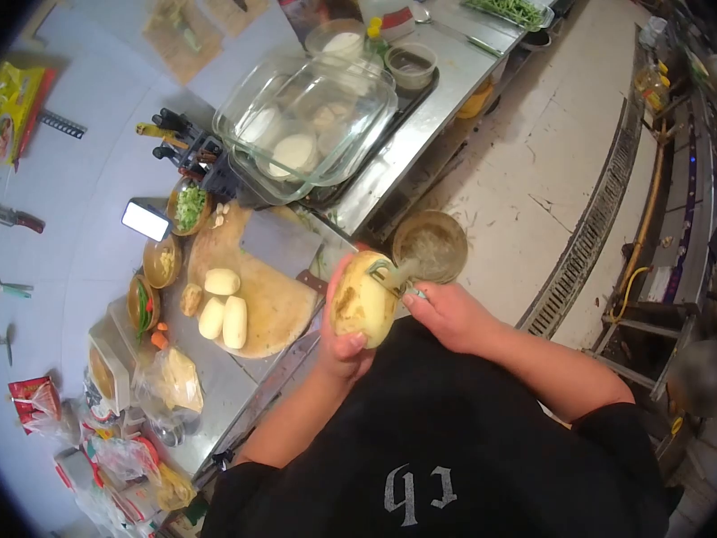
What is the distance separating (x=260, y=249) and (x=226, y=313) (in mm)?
187

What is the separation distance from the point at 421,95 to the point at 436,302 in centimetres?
60.5

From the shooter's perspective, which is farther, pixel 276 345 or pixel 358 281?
pixel 276 345

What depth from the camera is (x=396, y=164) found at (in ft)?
2.12

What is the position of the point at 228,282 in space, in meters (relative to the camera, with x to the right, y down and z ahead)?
(-0.333, 0.033, 0.651)

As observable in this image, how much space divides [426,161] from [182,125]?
87.6cm

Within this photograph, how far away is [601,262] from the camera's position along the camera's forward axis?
1.18 meters

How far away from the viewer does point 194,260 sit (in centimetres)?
72.4

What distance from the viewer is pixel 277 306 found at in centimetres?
65.8

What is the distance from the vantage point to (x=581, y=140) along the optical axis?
49.09 inches

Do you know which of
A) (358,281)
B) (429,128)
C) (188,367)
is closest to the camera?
(358,281)

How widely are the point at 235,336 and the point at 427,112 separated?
76.8cm

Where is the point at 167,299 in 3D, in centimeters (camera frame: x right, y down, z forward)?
(-65.3, 10.4, 77.0)

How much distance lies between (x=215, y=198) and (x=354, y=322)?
660 mm

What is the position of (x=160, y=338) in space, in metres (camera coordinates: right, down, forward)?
(-0.691, 0.239, 0.753)

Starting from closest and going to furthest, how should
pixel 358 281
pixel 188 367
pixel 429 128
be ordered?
pixel 358 281 < pixel 429 128 < pixel 188 367

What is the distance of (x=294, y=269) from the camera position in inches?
25.22

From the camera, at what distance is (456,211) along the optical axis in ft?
4.57

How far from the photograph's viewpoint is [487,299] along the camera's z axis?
130.9 centimetres

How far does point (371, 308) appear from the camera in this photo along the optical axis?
0.28m

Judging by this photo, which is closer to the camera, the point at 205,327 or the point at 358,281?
the point at 358,281

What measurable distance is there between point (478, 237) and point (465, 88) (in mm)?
890
